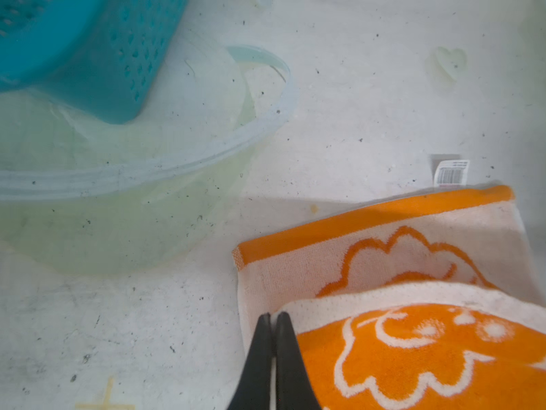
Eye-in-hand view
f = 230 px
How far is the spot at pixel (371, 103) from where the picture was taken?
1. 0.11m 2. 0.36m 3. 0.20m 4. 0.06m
3
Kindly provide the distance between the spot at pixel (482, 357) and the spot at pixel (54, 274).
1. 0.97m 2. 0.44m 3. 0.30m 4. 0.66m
3
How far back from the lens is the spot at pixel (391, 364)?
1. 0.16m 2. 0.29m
1
